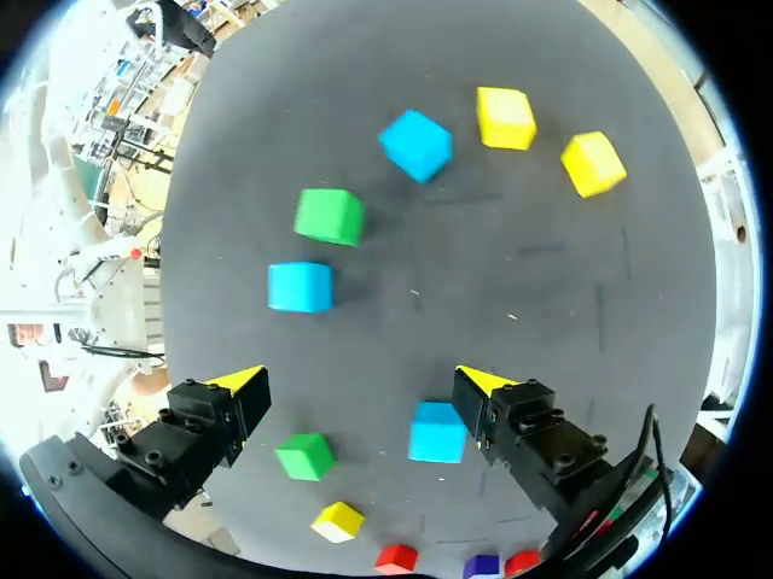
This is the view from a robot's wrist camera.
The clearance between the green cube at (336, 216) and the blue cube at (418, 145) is 3.3 centimetres.
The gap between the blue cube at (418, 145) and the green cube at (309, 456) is 19.7 centimetres.
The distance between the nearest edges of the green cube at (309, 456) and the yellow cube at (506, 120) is 24.1 centimetres.
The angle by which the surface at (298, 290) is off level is 3°.
